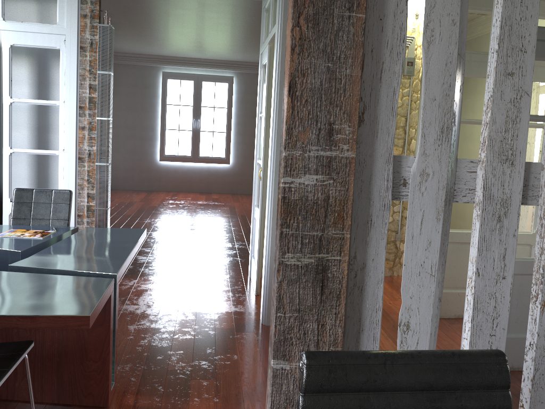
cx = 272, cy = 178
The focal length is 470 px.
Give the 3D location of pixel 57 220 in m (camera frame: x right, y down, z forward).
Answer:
(-1.65, 0.32, 3.60)

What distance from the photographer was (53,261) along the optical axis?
263 cm

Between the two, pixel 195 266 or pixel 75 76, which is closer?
pixel 75 76

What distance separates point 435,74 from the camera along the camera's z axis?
1200mm

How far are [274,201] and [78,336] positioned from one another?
1.59 meters

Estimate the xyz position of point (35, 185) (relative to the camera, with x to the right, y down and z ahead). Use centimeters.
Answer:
(-225, 7, 447)

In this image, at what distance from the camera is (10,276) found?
234 centimetres

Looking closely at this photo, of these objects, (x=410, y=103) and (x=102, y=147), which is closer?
(x=102, y=147)

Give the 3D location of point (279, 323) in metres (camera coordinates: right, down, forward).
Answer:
(0.02, 0.36, 1.17)

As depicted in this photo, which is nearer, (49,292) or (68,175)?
(49,292)

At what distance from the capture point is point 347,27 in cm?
112

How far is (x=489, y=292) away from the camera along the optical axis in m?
1.28

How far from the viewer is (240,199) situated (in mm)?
10014

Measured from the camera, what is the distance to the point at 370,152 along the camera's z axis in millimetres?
1196

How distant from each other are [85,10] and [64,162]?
132 centimetres

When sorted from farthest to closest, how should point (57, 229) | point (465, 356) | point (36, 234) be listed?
point (57, 229), point (36, 234), point (465, 356)

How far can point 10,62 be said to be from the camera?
401 cm

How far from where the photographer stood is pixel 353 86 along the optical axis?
113cm

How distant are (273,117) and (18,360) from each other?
2170 mm

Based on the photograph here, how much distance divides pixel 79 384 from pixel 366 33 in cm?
223

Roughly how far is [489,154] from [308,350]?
27.3 inches

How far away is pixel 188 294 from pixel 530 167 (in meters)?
3.34

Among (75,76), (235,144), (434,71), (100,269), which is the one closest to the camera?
(434,71)
